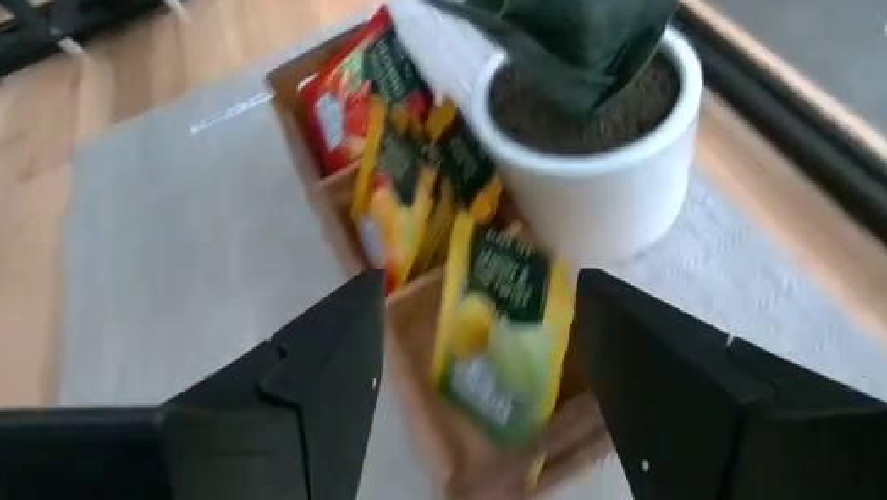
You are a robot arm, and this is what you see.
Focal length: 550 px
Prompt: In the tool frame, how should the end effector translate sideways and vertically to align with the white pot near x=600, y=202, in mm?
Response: Shift 54 mm to the right and 23 mm down.

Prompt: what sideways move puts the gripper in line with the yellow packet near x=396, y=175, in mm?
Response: 28 mm to the left, roughly.

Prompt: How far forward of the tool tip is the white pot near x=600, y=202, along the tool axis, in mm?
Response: 108 mm from the fingertips.

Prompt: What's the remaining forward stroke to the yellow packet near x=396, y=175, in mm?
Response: About 123 mm, forward only.

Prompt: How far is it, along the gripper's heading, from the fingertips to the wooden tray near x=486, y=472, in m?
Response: That'd be 0.04 m.

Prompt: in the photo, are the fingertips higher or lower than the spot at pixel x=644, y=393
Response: In the photo, the fingertips appear higher than the spot at pixel x=644, y=393.

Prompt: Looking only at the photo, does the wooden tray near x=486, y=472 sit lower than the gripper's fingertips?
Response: Yes.

